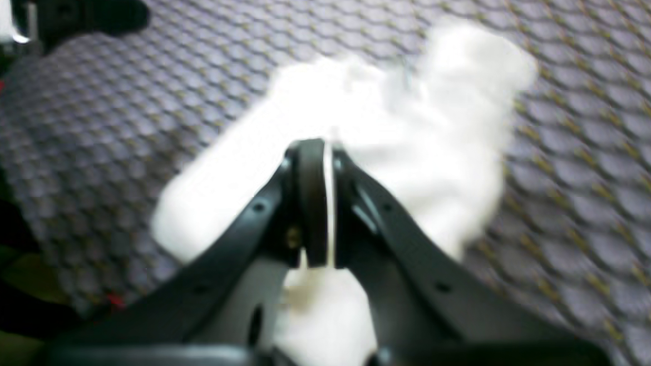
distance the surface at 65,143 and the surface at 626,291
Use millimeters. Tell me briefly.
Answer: Looks like 560 mm.
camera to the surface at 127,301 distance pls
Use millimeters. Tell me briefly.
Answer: 269 mm, roughly.
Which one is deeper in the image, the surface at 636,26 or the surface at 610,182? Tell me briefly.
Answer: The surface at 636,26 is deeper.
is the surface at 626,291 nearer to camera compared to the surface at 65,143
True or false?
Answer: True.
